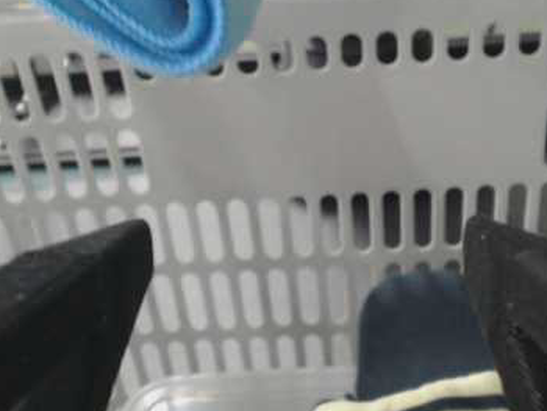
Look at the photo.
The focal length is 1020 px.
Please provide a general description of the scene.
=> The photo shows the inside of a light grey plastic basket or crate with slotted walls, viewed between two dark gripper fingers. A blue fabric item is visible at the top left, while a dark navy item with a cream-coloured edge or strip lies at the lower right. Part of a clear, shiny object can also be seen along the bottom.
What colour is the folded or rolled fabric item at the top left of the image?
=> The fabric item at the top left is bright blue.
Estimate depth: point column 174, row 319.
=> 17.2 inches
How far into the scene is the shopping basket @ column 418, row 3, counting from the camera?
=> 14.6 inches
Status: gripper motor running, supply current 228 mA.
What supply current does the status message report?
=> 228 mA
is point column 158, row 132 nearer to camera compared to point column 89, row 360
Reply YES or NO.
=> NO
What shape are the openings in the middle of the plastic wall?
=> The openings are elongated vertical slots with rounded ends.
